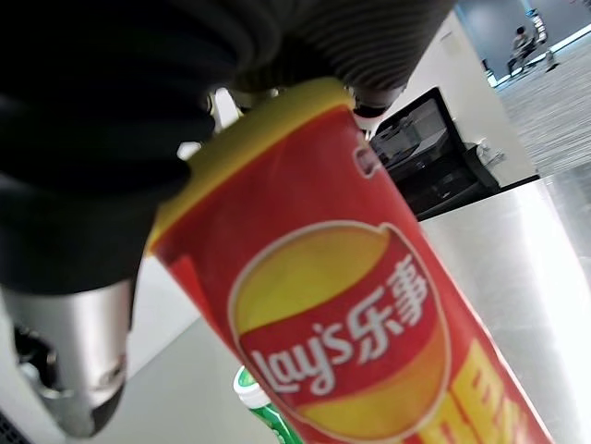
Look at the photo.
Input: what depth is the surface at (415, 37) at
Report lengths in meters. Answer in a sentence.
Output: That's 0.068 m.
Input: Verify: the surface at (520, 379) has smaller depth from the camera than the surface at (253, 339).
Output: No.
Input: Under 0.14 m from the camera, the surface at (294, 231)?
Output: Yes.
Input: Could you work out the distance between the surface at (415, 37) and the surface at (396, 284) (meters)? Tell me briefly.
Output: 0.058 m or so.
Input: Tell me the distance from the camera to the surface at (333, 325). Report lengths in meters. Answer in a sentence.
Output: It's about 0.071 m away.
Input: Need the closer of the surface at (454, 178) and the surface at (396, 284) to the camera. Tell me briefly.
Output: The surface at (396, 284), I think.
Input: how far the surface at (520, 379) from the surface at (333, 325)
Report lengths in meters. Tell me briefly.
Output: About 0.302 m apart.
